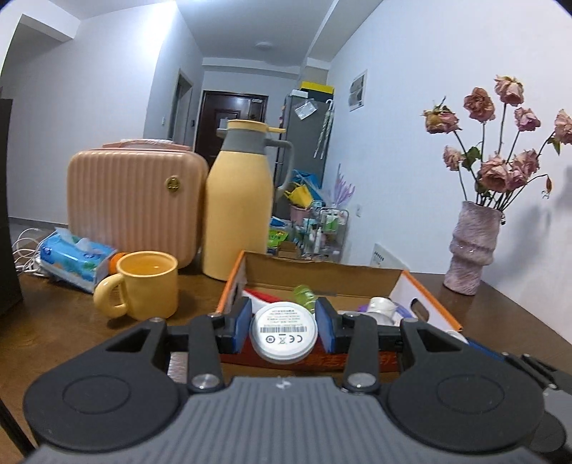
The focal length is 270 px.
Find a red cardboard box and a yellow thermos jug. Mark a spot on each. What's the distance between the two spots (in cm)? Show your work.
Red cardboard box: at (321, 276), depth ≈ 50.7 cm
Yellow thermos jug: at (237, 207), depth ≈ 48.2 cm
Gap in the image plane ≈ 20.5 cm
Depth gap = 50.7 - 48.2 = 2.5 cm
Straight-line distance = sqrt(gap in the image plane^2 + depth gap^2) = sqrt(20.5^2 + 2.5^2) = 20.7 cm
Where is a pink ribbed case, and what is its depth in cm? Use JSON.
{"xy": [137, 199], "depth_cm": 44.4}
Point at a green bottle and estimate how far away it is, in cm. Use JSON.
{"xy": [304, 293], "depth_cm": 44.4}
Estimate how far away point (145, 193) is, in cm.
44.3
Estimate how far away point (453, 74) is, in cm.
86.5
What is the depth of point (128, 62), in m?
1.97
